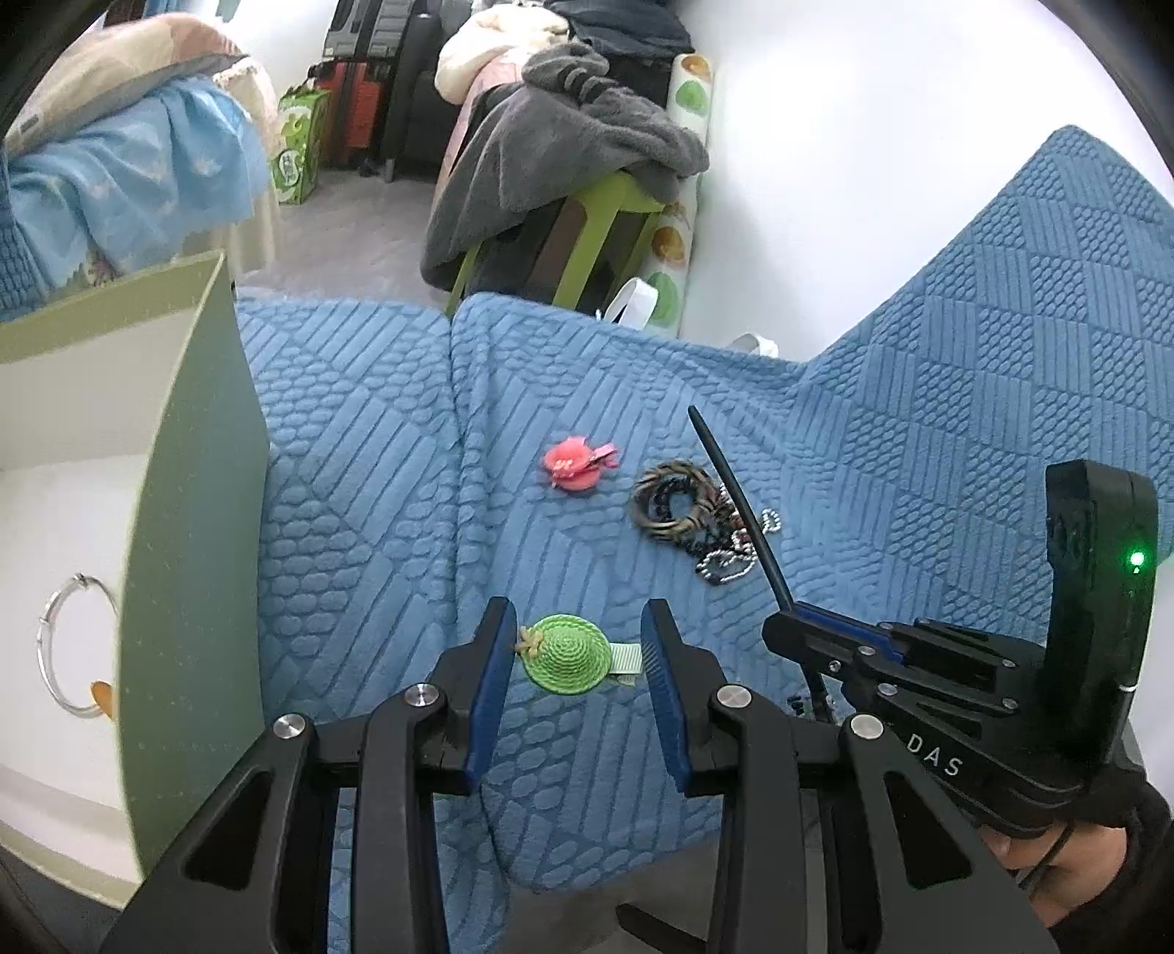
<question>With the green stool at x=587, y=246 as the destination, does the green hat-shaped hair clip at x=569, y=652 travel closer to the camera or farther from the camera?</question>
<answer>Farther.</answer>
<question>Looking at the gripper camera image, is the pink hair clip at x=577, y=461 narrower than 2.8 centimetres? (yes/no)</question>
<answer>No.</answer>
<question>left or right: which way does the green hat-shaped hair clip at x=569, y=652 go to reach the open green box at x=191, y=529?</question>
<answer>Left.</answer>
